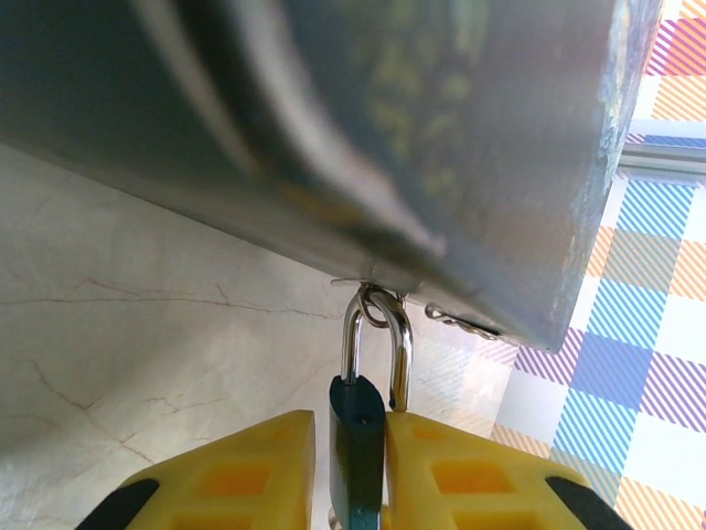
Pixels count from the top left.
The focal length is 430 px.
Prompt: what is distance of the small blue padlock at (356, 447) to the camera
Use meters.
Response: approx. 0.082 meters

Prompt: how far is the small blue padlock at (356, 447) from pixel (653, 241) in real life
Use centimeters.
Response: approx. 74.8 centimeters

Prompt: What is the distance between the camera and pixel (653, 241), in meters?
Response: approx. 0.659 meters

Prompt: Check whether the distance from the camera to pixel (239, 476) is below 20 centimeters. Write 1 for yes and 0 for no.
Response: 1

